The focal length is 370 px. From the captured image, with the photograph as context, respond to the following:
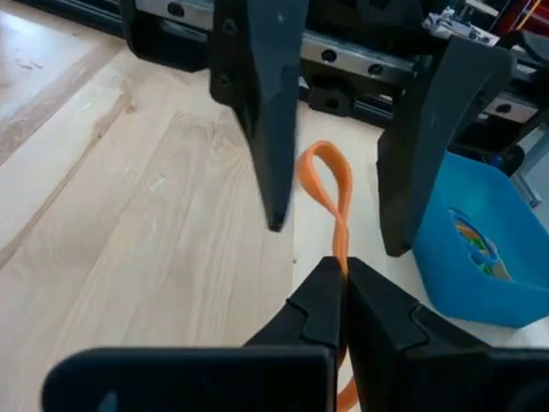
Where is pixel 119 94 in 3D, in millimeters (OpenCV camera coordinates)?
(-164, -119, 406)

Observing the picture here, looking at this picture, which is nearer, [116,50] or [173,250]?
[173,250]

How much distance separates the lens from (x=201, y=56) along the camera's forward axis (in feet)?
0.555

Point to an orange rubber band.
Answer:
(328, 188)

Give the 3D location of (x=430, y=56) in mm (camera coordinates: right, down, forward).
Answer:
(61, -58, 140)

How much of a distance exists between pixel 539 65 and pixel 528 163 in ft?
9.943

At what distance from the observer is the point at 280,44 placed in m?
0.118

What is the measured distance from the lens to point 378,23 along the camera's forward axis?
143 mm

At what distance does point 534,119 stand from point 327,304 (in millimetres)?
147

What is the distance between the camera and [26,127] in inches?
12.91

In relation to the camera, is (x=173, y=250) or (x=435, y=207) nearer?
(x=173, y=250)

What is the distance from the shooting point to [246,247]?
0.306 metres

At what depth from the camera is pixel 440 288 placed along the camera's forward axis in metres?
0.312

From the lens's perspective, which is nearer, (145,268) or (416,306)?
(416,306)

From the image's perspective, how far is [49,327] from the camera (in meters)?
0.219

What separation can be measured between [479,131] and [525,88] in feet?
0.101

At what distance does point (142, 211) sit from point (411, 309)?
0.266 m

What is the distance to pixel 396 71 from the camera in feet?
0.493
